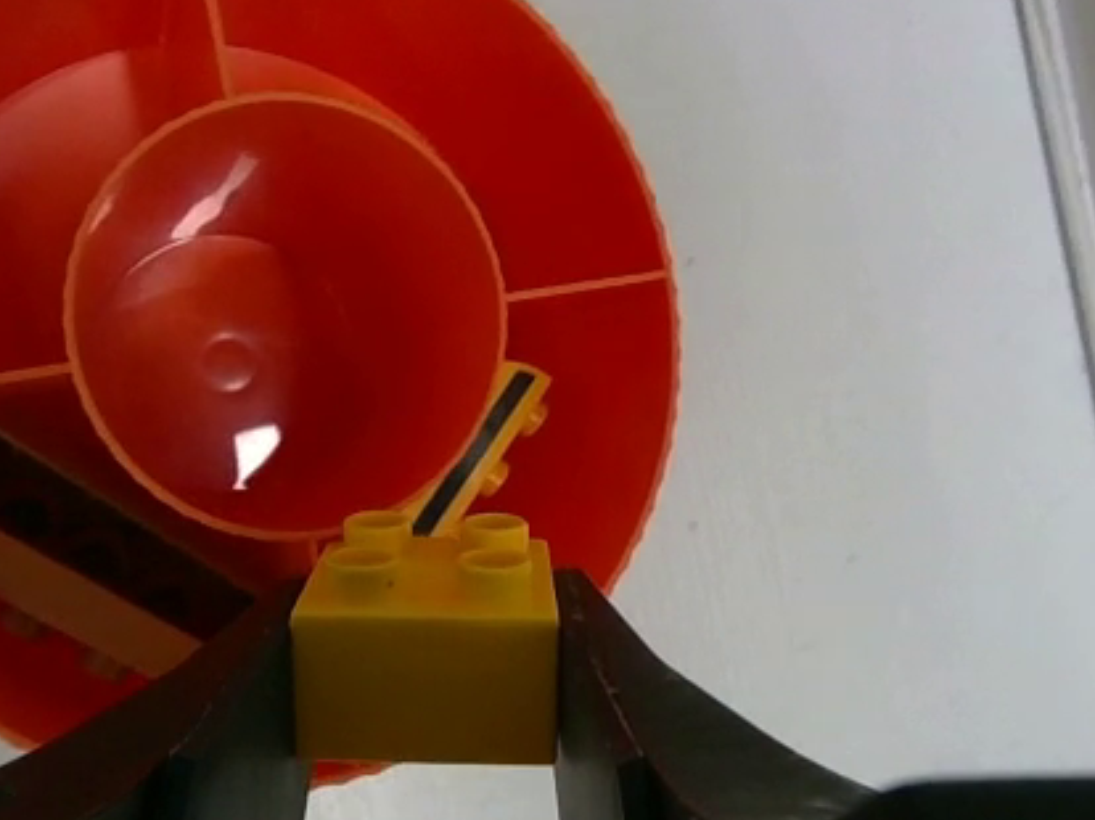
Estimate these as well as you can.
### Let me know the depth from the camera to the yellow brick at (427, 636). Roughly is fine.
12 centimeters.

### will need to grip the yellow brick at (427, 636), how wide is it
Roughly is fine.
3 centimeters.

